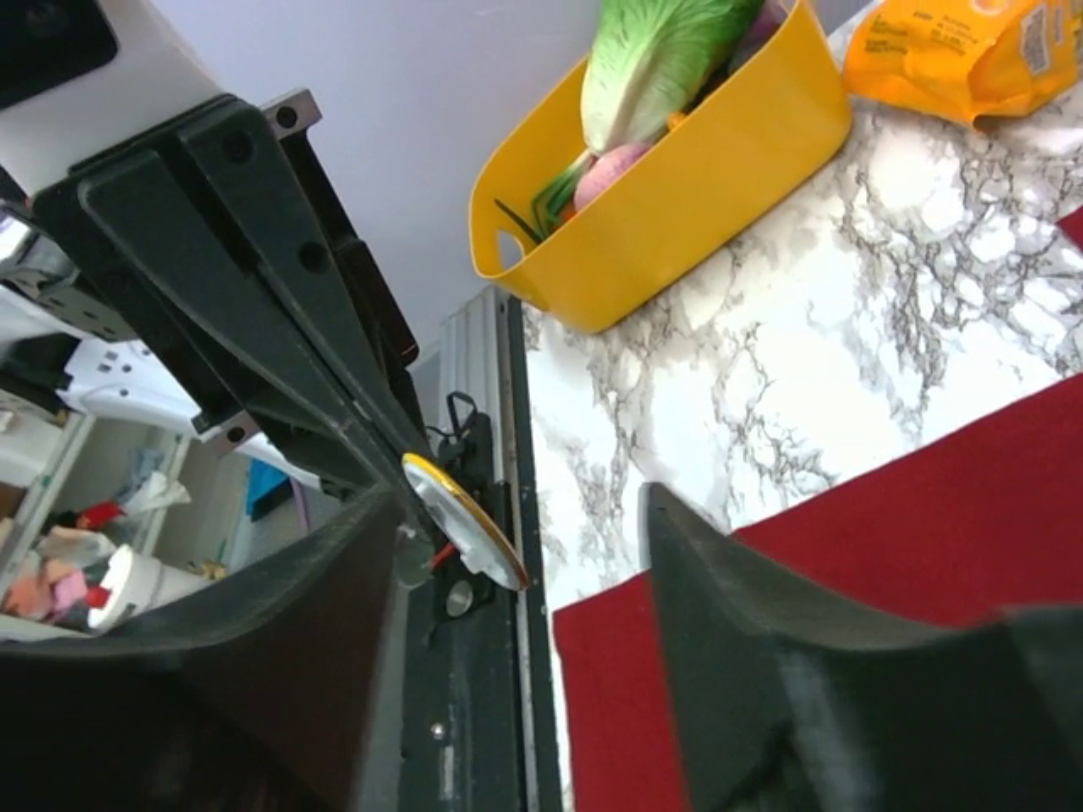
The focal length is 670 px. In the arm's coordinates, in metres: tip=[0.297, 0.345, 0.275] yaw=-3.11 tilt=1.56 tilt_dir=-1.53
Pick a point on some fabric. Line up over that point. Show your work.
Fabric: pixel (960, 532)
Spot straight below the gripper: (902, 721)
Offset right in the image ≈ 0.054 m
Offset up in the image ≈ 0.075 m
Image right, in the arm's axes = (cos(yaw), sin(yaw)) = (cos(-3.11), sin(-3.11)) = (-1.000, -0.032)
Image up, in the arm's axes = (-sin(yaw), cos(yaw)) = (0.032, -1.000)
Move = offset right * image right + offset up * image up = 0.054 * (-1.000, -0.032) + 0.075 * (0.032, -1.000) = (-0.052, -0.077) m
New position = tip + move = (0.297, 0.345) + (-0.052, -0.077) = (0.245, 0.268) m
Length of the move = sqrt((-0.052)^2 + (-0.077)^2) = 0.093 m
Lined up before moving (within 0.02 m)? 0.093 >= 0.02, so no
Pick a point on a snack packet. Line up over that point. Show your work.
Snack packet: pixel (956, 60)
Spot straight below the gripper: (902, 721)
Offset right in the image ≈ 0.161 m
Offset up in the image ≈ 0.308 m
Image right, in the arm's axes = (cos(yaw), sin(yaw)) = (cos(-3.11), sin(-3.11)) = (-1.000, -0.032)
Image up, in the arm's axes = (-sin(yaw), cos(yaw)) = (0.032, -1.000)
Move = offset right * image right + offset up * image up = 0.161 * (-1.000, -0.032) + 0.308 * (0.032, -1.000) = (-0.151, -0.313) m
New position = tip + move = (0.297, 0.345) + (-0.151, -0.313) = (0.146, 0.032) m
Length of the move = sqrt((-0.151)^2 + (-0.313)^2) = 0.348 m
Lined up before moving (within 0.02 m)? 0.348 >= 0.02, so no
